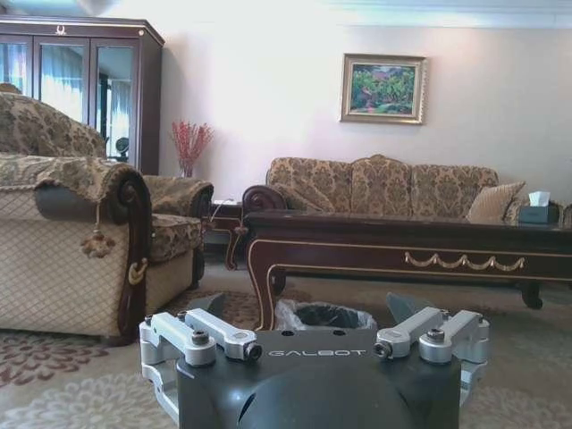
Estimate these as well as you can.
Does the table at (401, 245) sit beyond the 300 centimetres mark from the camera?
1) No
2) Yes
1)
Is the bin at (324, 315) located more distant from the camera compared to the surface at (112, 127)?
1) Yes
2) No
2)
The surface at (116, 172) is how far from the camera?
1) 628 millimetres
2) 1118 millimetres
2)
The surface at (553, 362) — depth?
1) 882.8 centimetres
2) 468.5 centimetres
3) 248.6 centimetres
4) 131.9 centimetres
4)
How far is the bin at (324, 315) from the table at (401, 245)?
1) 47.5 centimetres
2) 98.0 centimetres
1)
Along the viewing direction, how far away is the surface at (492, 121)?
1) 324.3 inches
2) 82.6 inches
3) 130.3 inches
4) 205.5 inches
3)
